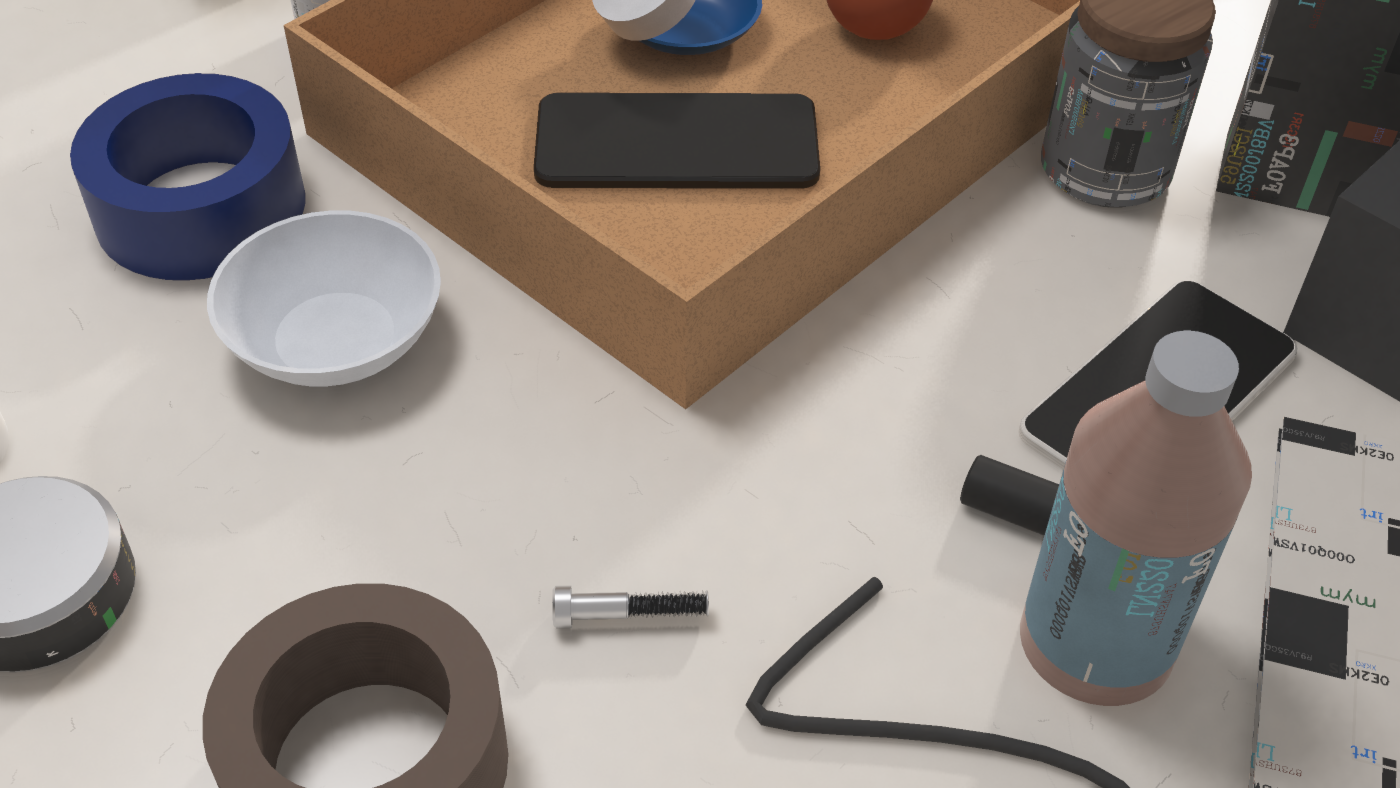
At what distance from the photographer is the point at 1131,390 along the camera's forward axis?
2.011 ft

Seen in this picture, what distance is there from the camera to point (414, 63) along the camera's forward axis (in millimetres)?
964

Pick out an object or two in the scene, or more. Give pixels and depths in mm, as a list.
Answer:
- jar (1126, 97): 843 mm
- bottle (1138, 527): 606 mm

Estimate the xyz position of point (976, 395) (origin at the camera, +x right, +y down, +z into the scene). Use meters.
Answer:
(0.137, 0.001, 0.812)

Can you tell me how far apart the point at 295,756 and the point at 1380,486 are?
50.4cm

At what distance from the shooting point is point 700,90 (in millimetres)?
964

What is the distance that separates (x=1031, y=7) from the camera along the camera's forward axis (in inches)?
40.30

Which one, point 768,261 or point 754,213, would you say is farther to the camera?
point 754,213

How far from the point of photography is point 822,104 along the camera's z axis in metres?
0.957

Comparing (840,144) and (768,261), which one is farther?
(840,144)

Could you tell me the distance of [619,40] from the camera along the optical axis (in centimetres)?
99.5

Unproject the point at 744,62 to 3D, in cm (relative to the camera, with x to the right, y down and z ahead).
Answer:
(2.7, -19.9, 98.2)

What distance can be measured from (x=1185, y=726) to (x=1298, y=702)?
4.8 centimetres

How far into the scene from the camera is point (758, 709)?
2.248 feet

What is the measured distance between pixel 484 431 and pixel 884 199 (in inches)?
9.34

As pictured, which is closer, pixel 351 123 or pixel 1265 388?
pixel 1265 388

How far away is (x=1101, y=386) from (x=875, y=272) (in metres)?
0.136

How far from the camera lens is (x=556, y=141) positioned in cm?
91.9
